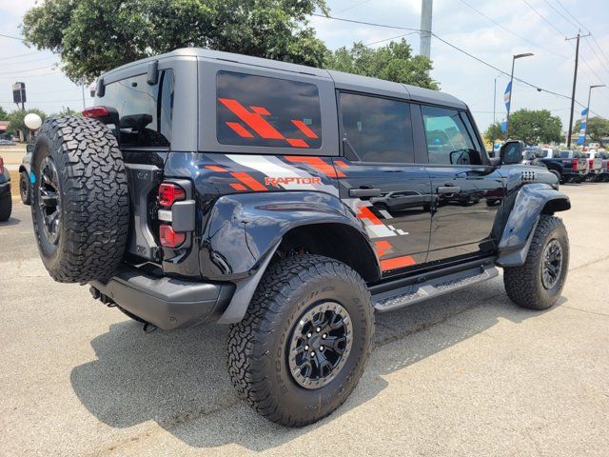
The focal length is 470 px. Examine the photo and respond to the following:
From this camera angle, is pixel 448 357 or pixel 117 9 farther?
pixel 117 9

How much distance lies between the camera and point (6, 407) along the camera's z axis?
264 centimetres

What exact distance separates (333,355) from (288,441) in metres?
0.50

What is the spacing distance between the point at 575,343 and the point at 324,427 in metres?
2.31

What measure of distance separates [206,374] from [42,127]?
1761mm

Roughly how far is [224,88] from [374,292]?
1.66 m

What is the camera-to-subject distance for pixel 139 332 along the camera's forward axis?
3.71 metres

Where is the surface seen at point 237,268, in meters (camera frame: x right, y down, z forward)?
(-0.32, 0.19, 2.26)

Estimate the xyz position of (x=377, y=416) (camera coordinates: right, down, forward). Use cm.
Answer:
(40, 104, 262)

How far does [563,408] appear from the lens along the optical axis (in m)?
2.72

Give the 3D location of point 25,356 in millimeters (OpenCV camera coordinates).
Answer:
(-1928, 883, 3277)

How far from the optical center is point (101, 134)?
7.82 feet

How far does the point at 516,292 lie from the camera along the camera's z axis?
436 cm

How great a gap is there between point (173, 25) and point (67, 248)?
10.7 metres

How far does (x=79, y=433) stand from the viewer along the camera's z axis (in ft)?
7.91

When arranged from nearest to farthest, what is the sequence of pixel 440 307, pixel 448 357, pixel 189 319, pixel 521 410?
pixel 189 319
pixel 521 410
pixel 448 357
pixel 440 307

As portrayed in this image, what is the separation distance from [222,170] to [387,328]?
7.34 ft

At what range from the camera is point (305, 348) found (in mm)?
2508

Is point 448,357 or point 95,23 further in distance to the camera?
point 95,23

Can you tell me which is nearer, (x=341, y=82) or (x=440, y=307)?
(x=341, y=82)

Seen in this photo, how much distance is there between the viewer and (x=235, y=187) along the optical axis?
7.63ft

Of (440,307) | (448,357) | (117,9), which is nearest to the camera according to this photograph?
(448,357)

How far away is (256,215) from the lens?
2.32 meters
